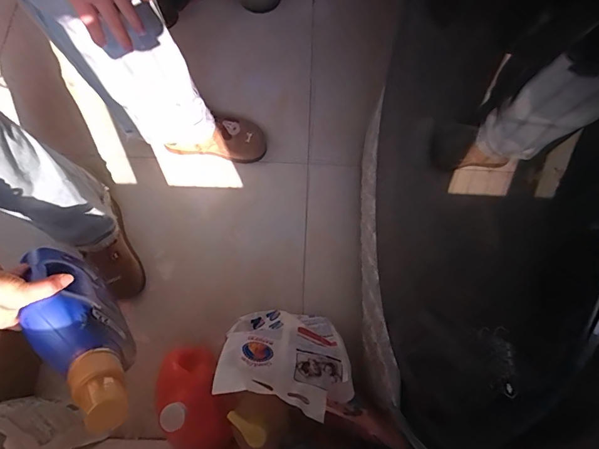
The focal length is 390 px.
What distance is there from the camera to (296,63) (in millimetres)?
1062

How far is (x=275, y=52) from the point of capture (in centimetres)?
105.8

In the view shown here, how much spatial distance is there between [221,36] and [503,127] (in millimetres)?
766

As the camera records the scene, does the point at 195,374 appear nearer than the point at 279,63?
Yes

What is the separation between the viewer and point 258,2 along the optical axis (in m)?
1.052

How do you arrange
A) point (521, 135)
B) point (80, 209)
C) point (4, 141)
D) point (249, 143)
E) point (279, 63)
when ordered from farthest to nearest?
point (279, 63)
point (249, 143)
point (521, 135)
point (80, 209)
point (4, 141)

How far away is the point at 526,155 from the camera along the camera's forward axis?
0.778m

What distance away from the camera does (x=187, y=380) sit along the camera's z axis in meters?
0.586

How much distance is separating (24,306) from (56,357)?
69 mm

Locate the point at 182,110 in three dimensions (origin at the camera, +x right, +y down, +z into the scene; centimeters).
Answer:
(-24.1, -23.5, 80.1)

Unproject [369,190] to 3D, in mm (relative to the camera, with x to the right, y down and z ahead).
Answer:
(139, -66, 766)

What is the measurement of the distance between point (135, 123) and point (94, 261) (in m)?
0.299

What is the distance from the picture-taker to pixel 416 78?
3.347ft

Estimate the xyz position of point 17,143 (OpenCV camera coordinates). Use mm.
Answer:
(-418, -121, 577)

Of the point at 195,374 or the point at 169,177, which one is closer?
the point at 195,374

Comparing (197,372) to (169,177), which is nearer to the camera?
(197,372)

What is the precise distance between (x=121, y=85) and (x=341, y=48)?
0.623m

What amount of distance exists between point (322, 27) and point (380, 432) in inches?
39.34

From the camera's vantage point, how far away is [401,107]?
107.8 centimetres

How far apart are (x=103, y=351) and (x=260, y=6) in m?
0.973

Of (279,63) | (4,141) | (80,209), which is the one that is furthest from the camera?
(279,63)

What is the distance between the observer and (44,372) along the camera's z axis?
776 mm

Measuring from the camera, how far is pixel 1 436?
541 millimetres
